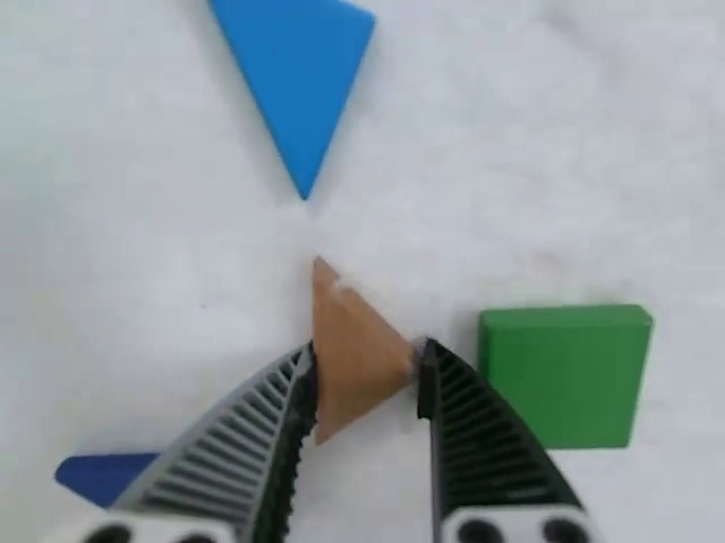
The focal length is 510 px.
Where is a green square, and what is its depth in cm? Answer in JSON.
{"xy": [564, 364], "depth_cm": 11.3}
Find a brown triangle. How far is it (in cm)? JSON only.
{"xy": [364, 356], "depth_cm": 11.3}
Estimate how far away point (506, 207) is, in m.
0.107
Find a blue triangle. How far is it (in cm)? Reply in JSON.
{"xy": [298, 50], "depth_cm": 8.9}
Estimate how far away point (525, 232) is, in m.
0.109
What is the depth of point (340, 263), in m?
0.112
